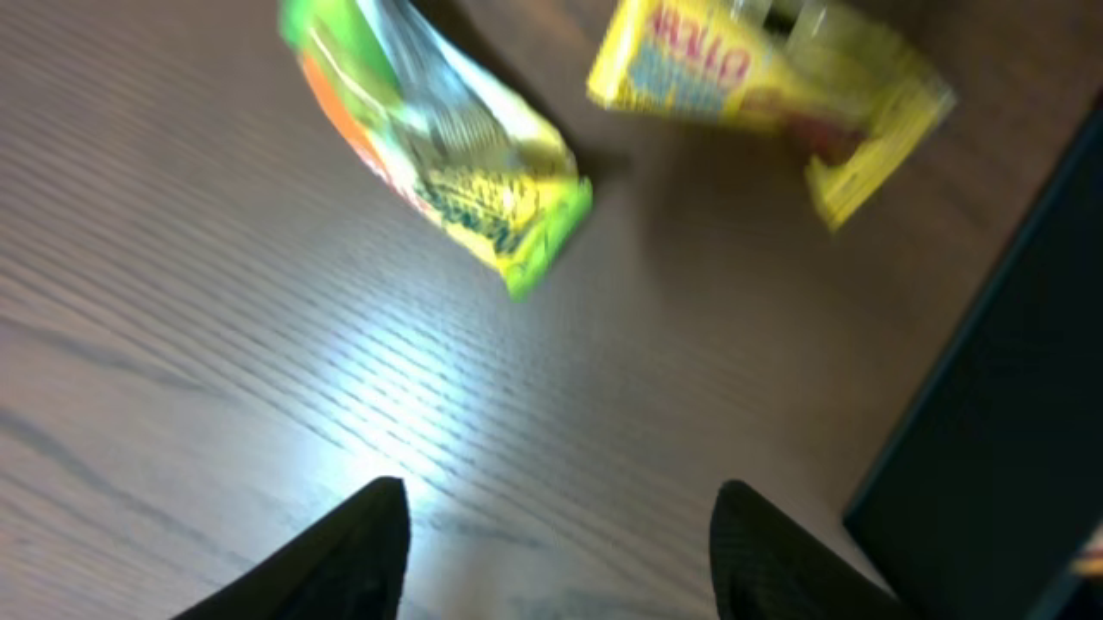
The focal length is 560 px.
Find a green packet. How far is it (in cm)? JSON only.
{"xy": [442, 130], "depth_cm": 18.1}
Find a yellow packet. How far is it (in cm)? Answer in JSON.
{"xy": [790, 68], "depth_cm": 15.8}
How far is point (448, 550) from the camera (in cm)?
23.7
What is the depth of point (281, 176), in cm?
21.0
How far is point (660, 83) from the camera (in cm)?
17.9
